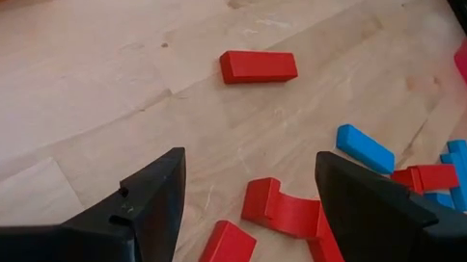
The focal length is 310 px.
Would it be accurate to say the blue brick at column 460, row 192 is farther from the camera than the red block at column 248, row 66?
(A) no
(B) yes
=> B
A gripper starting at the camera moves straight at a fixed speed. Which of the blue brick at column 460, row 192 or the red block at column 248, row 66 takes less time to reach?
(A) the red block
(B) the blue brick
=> A
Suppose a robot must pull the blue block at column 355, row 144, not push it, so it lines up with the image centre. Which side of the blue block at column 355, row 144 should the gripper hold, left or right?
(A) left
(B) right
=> A
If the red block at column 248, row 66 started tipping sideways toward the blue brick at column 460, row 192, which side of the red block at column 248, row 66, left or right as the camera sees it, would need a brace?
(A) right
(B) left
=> A
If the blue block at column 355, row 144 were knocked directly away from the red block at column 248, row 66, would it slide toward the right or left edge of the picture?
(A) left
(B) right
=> B
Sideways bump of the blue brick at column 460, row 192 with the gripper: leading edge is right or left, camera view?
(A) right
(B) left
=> A
